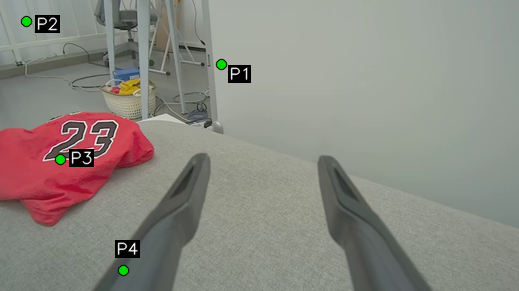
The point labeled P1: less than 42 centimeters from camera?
No

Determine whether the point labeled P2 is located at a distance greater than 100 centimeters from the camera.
Yes

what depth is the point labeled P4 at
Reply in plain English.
Estimated at 6.2 centimeters.

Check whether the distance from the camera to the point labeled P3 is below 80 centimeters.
Yes

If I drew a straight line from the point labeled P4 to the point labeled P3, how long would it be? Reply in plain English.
approx 41.5 centimeters

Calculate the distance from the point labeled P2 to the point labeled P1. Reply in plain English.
263.7 centimeters or so.

